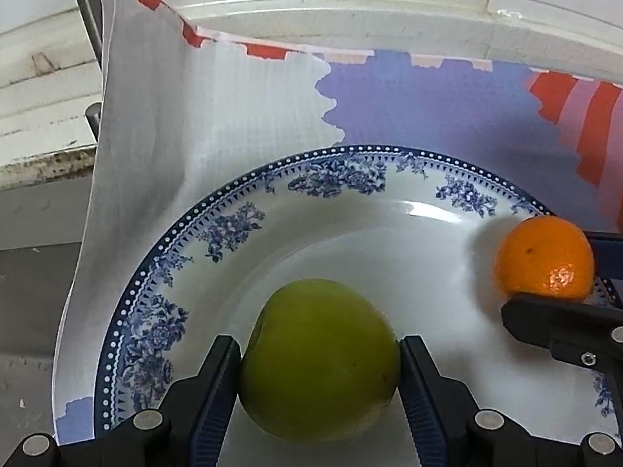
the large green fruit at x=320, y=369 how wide 4.2 centimetres
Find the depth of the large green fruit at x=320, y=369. 9.3 centimetres
